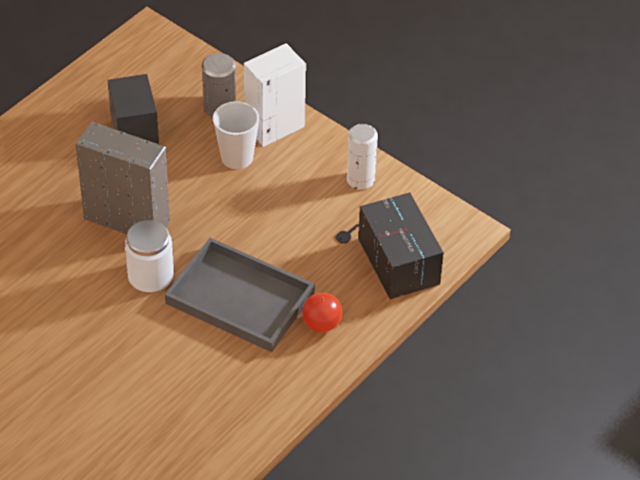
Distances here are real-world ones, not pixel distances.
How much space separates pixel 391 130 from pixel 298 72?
55.96 inches

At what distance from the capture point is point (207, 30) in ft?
17.454

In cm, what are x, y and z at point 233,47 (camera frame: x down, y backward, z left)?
(-52.8, -527.8, 23.7)

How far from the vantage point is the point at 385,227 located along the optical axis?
11.544 ft

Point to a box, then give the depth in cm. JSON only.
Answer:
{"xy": [276, 93], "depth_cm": 368.5}

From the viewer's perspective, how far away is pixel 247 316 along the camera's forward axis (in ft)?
11.462

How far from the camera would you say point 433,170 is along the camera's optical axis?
499.5cm

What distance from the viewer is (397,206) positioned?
3.552 metres

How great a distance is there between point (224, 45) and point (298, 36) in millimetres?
207

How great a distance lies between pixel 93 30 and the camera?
5.311 metres

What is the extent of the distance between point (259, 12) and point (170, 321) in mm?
2043

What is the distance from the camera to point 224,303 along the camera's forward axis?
351.2 cm

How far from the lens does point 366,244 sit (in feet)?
11.736

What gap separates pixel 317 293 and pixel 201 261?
24.8cm

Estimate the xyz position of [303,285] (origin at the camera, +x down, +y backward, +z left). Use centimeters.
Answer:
(8.3, -352.4, 3.0)

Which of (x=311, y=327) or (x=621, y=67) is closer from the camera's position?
(x=311, y=327)

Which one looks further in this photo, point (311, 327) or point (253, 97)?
point (253, 97)

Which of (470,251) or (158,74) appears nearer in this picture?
(470,251)
